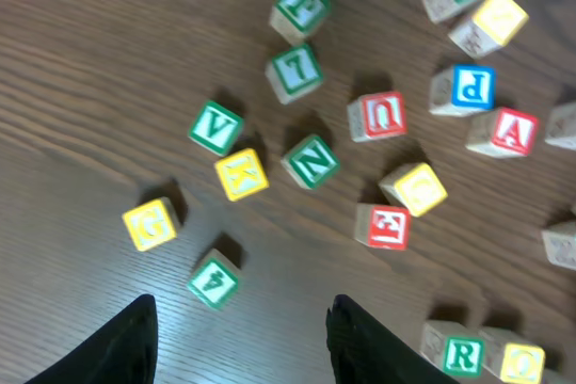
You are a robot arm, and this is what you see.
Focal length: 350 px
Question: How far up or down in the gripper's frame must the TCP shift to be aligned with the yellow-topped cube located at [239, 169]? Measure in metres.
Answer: Down: 0.023 metres

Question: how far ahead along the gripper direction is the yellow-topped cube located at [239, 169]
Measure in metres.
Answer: 0.161 metres

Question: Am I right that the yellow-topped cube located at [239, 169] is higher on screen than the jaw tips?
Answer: Yes

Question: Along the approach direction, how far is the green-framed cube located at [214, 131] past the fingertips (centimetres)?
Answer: 17.2 centimetres

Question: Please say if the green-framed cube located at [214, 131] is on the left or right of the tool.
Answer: Left

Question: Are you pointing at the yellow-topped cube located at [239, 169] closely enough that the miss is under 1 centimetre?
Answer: No

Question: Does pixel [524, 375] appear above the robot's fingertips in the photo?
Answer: No

